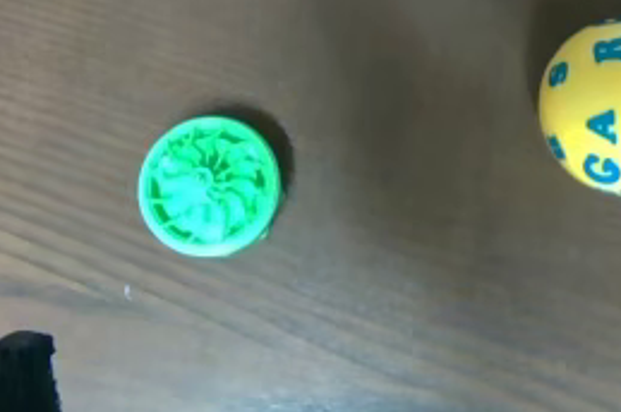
- Which half, bottom or top, does the green disc toy occupy after the frame is given a three-quarter turn clockwise?
- bottom
- Pulling the green disc toy toward the side edge of the photo it's farthest from: right or left?
- right
